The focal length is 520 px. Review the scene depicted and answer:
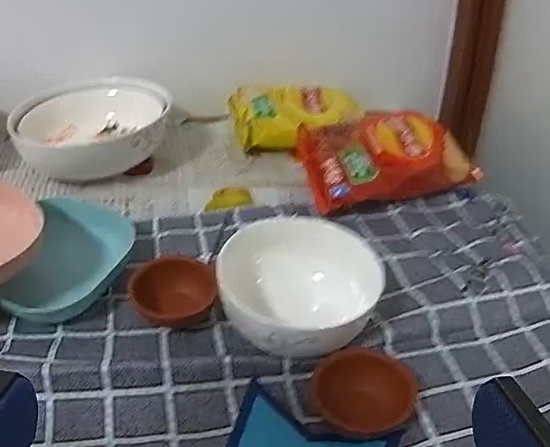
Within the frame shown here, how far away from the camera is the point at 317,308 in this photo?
0.40 metres

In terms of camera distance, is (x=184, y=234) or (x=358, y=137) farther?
(x=358, y=137)

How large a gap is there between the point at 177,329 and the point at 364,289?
0.15 m

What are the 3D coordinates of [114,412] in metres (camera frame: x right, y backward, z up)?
(-0.109, -0.327, -0.129)

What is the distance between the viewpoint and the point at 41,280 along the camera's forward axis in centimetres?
42.4

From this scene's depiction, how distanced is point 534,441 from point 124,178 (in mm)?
536

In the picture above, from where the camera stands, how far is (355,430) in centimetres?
30.1

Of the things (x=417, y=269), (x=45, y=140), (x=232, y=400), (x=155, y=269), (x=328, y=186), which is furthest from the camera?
(x=45, y=140)

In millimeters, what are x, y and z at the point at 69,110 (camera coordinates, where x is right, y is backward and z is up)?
(-264, -625, 148)

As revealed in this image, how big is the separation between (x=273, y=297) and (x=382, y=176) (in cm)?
19.2

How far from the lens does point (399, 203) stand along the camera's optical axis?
55.6 cm

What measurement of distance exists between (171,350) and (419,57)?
59.0 centimetres

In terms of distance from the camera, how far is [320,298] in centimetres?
40.8

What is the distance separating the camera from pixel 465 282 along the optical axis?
435mm

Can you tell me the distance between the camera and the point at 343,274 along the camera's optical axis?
0.41 m

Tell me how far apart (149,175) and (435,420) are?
403 millimetres

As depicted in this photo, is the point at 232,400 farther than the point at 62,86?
No

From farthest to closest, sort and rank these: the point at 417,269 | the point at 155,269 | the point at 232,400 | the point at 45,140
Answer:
the point at 45,140 > the point at 417,269 > the point at 155,269 > the point at 232,400

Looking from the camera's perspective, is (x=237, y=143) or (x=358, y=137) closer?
(x=358, y=137)

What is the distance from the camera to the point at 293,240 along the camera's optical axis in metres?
0.42

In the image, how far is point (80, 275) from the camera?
43.4 cm

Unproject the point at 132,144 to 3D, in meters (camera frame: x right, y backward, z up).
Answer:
(-0.147, -0.524, 0.082)

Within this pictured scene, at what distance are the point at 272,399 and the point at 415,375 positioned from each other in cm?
10.8
